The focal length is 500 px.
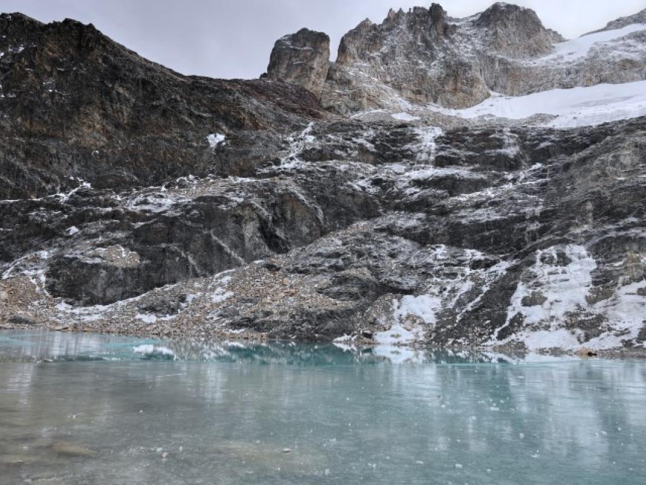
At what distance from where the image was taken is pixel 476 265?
50243 millimetres

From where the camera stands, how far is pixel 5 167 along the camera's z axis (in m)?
64.8

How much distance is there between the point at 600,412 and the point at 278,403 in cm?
884

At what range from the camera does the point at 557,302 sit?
132ft

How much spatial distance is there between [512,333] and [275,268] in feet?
83.9

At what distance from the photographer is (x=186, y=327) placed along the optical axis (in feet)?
147

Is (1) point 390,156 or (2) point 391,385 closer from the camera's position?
(2) point 391,385

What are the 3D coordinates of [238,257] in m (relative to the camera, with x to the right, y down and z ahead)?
(-9.85, 1.74, 57.99)

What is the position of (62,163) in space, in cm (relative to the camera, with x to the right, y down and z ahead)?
(-3557, -1071, 6721)

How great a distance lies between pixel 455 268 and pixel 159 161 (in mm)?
43833

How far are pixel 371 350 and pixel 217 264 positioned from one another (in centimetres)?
2710

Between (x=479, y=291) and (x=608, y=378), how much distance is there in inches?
956

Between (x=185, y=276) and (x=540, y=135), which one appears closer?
(x=185, y=276)

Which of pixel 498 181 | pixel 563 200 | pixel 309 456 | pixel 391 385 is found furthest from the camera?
pixel 498 181

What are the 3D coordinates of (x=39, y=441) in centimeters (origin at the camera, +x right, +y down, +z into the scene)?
(-506, 355, 879)

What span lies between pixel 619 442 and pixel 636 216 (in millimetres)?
42640

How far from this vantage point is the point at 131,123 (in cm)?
7234

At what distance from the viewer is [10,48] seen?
74.6 meters

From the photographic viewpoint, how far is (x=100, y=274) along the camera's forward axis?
177 ft

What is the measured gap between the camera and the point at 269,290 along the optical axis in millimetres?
49883

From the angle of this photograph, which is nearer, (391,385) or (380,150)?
(391,385)

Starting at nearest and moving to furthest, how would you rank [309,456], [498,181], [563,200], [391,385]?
[309,456], [391,385], [563,200], [498,181]

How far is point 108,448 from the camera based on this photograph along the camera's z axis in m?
8.73
